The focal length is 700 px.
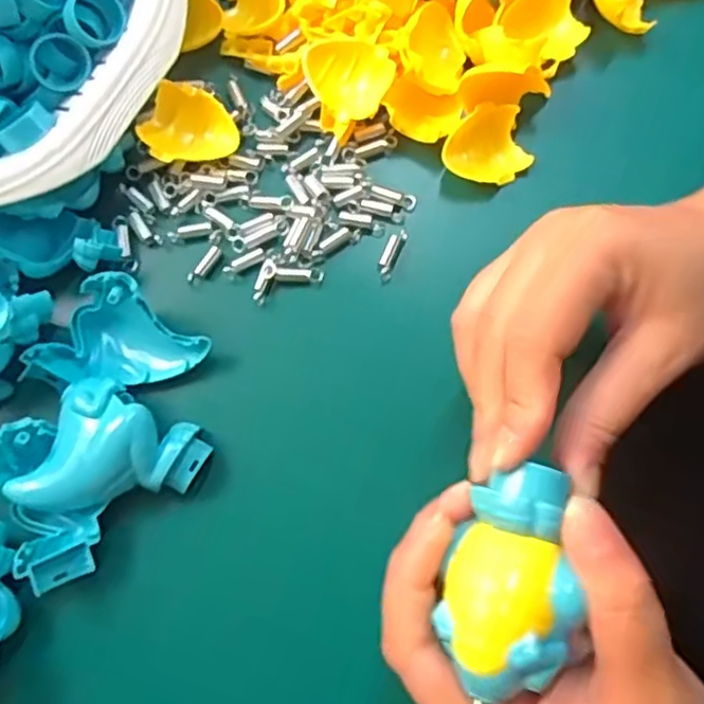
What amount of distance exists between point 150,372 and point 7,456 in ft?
0.214

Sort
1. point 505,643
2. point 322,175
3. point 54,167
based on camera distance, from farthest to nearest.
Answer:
point 322,175 → point 54,167 → point 505,643

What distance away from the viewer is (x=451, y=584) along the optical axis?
23.0 centimetres

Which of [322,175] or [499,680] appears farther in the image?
[322,175]

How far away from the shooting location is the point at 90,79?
0.323 m

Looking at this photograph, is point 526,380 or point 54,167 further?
point 54,167

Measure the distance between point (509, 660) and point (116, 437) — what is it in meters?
0.181

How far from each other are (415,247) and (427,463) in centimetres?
10.3

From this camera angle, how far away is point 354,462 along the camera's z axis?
340 mm

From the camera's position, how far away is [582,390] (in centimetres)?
24.1

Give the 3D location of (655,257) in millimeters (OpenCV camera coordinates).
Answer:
(100, -31, 223)

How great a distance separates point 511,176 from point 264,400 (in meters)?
0.162

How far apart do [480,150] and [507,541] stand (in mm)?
192

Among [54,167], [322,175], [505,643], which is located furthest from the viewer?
[322,175]

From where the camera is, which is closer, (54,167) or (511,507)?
(511,507)

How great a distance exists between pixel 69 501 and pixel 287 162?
18.1 centimetres

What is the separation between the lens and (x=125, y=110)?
0.325 meters

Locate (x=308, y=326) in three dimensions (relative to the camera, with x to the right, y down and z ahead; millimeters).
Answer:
(-20, -13, 338)

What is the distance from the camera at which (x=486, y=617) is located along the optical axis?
21.9cm

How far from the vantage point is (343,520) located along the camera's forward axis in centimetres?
34.0

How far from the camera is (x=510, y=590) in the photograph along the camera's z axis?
0.720 feet

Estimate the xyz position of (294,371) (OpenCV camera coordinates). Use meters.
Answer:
(-0.026, 0.008, 0.338)

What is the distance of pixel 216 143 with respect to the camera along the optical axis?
33.8 cm
